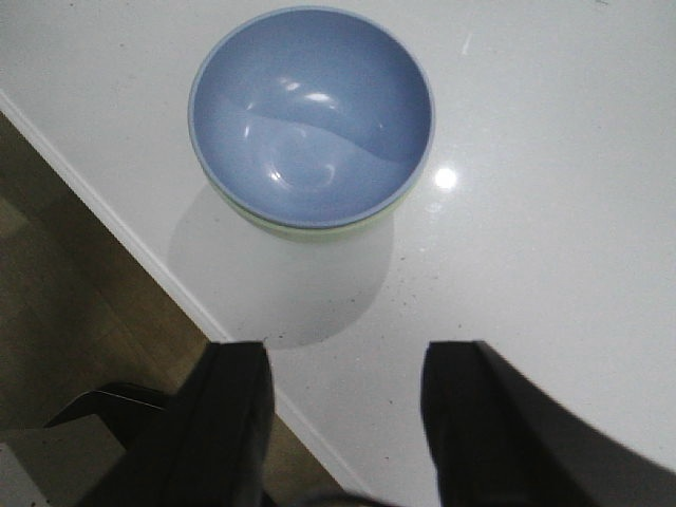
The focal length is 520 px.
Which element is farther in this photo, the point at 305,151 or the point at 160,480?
the point at 305,151

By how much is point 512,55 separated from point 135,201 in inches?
11.76

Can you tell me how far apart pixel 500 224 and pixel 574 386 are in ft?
0.35

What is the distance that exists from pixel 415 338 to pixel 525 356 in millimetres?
65

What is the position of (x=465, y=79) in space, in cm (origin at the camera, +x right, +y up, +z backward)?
(9.8, 12.2, -39.3)

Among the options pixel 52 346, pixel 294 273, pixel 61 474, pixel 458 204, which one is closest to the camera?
pixel 294 273

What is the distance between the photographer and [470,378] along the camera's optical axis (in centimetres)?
9.7

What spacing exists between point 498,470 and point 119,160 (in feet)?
1.11

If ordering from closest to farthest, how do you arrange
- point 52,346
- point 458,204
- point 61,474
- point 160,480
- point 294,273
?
point 160,480, point 294,273, point 458,204, point 61,474, point 52,346

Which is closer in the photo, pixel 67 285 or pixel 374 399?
pixel 374 399

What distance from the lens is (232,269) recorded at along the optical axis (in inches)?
12.84

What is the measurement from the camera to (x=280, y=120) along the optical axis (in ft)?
1.10

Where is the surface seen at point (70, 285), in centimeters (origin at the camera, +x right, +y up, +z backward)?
(-55.2, -9.3, -109.6)

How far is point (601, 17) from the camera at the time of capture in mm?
423

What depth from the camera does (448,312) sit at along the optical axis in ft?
1.04

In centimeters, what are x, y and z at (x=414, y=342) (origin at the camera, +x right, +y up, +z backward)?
(4.8, -6.0, -31.0)

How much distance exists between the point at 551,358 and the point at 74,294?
1.03 m

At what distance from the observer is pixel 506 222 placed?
0.34 metres

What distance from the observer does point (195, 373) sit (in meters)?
0.10

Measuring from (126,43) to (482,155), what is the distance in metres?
0.28

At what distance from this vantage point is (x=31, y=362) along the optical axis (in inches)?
40.54

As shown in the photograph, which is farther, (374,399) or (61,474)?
(61,474)

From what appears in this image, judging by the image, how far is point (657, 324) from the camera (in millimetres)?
318
